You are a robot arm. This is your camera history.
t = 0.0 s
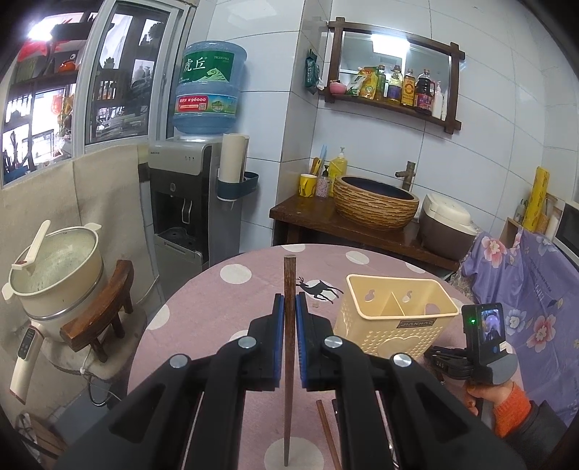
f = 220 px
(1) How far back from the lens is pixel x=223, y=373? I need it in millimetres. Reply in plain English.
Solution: From the lens, pixel x=223, y=373 is about 57 mm away.
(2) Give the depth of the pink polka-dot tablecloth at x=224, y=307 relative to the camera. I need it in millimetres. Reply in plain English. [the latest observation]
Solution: The range from the camera to the pink polka-dot tablecloth at x=224, y=307 is 384 mm.
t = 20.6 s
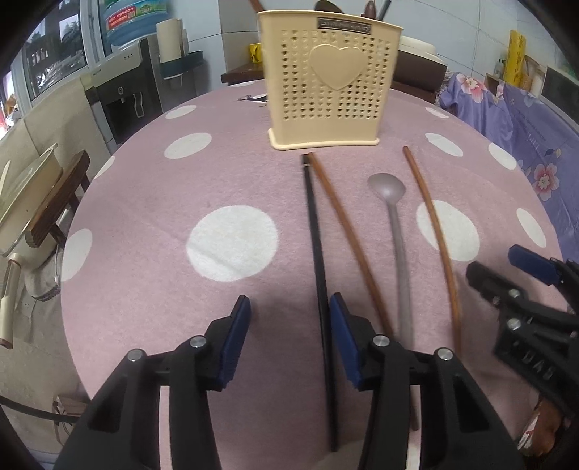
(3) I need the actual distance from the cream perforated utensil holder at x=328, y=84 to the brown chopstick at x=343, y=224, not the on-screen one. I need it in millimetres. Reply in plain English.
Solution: Taking depth into account, the cream perforated utensil holder at x=328, y=84 and the brown chopstick at x=343, y=224 are 142 mm apart.
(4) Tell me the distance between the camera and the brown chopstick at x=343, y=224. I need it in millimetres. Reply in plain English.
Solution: Measured from the camera, the brown chopstick at x=343, y=224 is 162 mm away.
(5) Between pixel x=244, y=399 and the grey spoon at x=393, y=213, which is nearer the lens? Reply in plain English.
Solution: From the camera's viewpoint, the closer of the grey spoon at x=393, y=213 and pixel x=244, y=399 is pixel x=244, y=399.
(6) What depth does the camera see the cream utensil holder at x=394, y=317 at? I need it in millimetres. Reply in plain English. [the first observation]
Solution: The distance from the camera to the cream utensil holder at x=394, y=317 is 195 mm.
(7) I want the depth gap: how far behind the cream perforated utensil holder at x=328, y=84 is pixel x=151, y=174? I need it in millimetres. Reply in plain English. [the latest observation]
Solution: The distance from the camera to pixel x=151, y=174 minus the distance to the cream perforated utensil holder at x=328, y=84 comes out to 48 mm.
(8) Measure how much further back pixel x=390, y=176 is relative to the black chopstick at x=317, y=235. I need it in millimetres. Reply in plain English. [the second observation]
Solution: The front-to-back separation from the black chopstick at x=317, y=235 back to pixel x=390, y=176 is 37 mm.
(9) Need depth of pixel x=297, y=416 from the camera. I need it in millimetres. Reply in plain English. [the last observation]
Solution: Pixel x=297, y=416 appears at a camera distance of 90 mm.
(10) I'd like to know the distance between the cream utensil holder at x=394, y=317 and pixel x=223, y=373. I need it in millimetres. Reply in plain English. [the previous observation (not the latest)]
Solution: The straight-line distance between the cream utensil holder at x=394, y=317 and pixel x=223, y=373 is 189 mm.
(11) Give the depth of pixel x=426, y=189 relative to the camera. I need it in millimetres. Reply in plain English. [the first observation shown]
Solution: Measured from the camera, pixel x=426, y=189 is 1026 mm away.
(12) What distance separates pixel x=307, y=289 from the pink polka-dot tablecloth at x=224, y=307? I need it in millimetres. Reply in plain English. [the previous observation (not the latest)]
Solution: The direct distance between pixel x=307, y=289 and the pink polka-dot tablecloth at x=224, y=307 works out to 178 mm.
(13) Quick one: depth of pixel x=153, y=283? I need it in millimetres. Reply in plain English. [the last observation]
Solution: Seen from the camera, pixel x=153, y=283 lies at a depth of 139 mm.
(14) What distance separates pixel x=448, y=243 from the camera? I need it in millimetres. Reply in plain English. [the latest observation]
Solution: As far as I can tell, pixel x=448, y=243 is 152 mm from the camera.
